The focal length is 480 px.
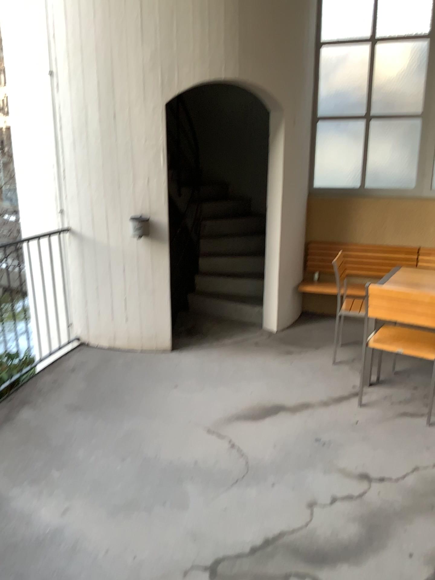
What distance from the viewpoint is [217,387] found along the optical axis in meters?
3.47

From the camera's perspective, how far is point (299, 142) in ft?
14.5

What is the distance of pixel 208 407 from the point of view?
10.5 feet

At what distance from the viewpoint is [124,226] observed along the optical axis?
3.88 meters

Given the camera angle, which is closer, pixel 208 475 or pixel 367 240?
pixel 208 475

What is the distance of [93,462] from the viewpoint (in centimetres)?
258

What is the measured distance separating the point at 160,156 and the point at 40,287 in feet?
5.34

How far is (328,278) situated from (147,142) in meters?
2.37

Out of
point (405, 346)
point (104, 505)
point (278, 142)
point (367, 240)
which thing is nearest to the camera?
point (104, 505)

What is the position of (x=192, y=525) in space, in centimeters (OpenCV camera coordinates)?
(-11, 108, 215)

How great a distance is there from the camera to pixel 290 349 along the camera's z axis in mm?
4195

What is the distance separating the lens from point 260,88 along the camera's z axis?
3.88 m

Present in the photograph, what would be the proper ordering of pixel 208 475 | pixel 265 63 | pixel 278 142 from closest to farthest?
pixel 208 475 → pixel 265 63 → pixel 278 142

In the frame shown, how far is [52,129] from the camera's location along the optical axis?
12.8ft

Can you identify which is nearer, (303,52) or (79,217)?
(79,217)

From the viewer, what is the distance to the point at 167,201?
12.6 ft

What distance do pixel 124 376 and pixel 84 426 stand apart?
0.72 meters

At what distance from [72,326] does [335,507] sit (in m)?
2.82

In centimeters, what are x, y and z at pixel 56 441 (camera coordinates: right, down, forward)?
(-92, 91, 277)

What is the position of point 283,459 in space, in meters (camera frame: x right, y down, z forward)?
(0.36, 0.96, 2.63)

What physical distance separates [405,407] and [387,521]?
1.12m

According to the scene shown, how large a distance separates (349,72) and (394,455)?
3654 mm

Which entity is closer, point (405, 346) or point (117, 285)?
point (405, 346)
